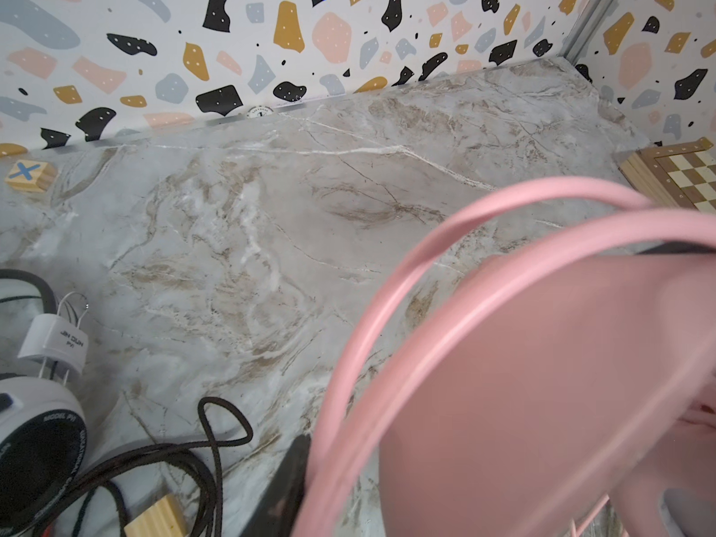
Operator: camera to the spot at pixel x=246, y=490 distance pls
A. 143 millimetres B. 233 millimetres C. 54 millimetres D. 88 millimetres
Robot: B. 233 millimetres
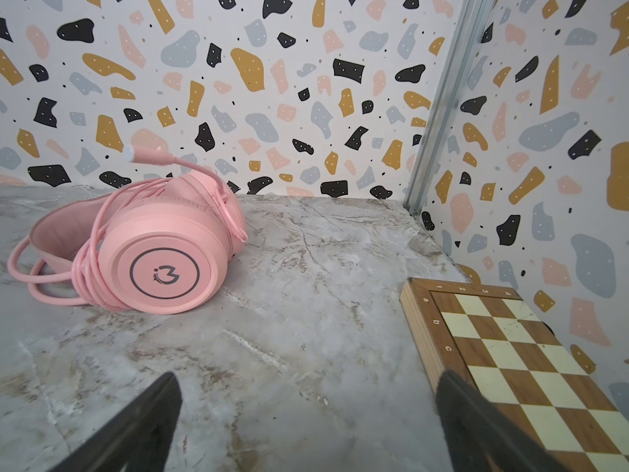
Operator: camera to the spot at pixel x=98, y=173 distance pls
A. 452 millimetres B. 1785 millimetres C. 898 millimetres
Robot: A. 452 millimetres
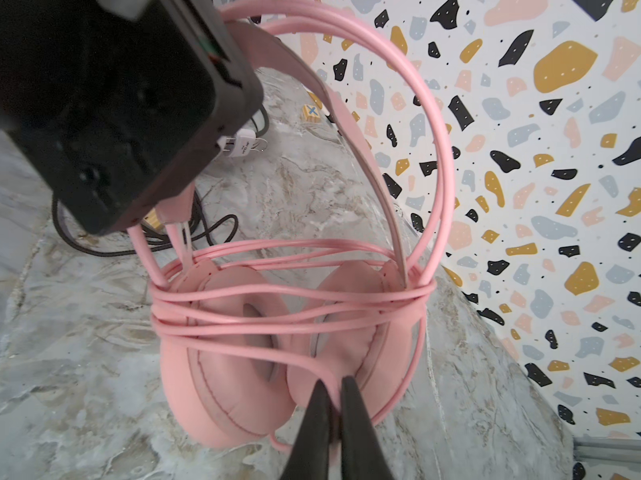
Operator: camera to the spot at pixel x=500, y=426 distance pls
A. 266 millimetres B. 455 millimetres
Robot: B. 455 millimetres
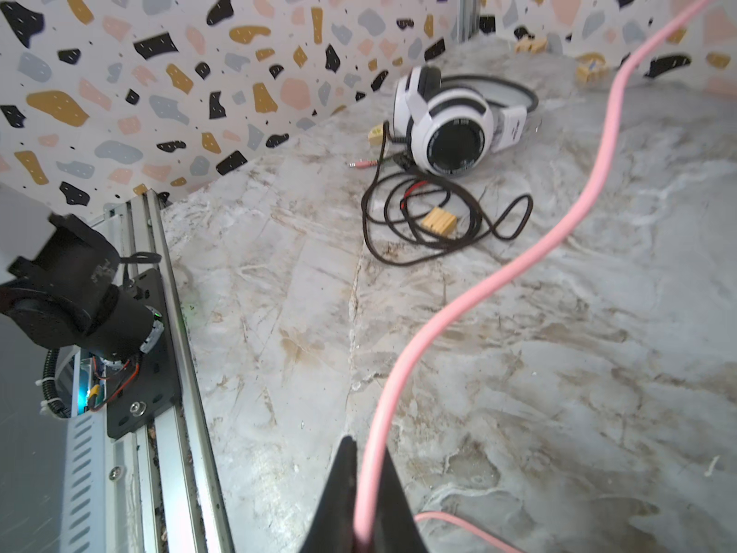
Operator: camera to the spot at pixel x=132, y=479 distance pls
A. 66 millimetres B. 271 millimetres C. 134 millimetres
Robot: B. 271 millimetres
